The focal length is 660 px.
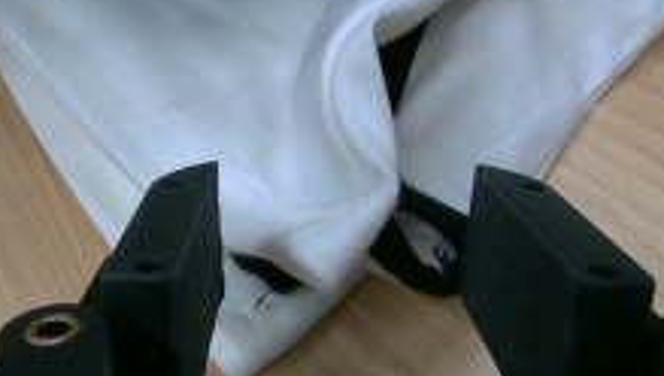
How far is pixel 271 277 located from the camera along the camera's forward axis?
134mm

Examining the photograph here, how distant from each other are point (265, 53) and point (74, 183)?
0.06m

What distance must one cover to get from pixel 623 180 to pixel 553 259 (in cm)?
8.7

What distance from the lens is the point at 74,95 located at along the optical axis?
16.7 cm

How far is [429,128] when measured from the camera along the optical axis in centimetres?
15.7

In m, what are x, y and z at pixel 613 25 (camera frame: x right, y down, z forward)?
(0.071, -0.041, 0.170)

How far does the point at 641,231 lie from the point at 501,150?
34 millimetres

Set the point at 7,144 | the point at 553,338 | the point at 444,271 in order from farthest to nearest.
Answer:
the point at 7,144, the point at 444,271, the point at 553,338

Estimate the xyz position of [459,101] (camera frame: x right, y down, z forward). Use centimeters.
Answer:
(3.0, -2.1, 16.1)

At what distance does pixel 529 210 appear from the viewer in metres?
0.09

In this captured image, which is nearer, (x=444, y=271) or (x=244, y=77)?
(x=444, y=271)

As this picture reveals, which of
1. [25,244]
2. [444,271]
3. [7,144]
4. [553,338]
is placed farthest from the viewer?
[7,144]

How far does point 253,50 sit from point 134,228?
0.10 meters

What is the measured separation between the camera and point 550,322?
0.08 meters

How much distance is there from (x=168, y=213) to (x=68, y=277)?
0.09 m

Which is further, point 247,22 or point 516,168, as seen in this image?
point 247,22

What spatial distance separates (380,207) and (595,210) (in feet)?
0.23

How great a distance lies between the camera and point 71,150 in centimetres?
16.9

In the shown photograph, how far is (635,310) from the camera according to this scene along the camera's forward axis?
7.2 cm

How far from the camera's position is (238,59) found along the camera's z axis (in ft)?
0.57

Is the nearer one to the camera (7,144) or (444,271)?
(444,271)

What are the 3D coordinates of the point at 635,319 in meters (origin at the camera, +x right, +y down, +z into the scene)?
(0.032, 0.014, 0.072)

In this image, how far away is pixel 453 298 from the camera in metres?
0.14
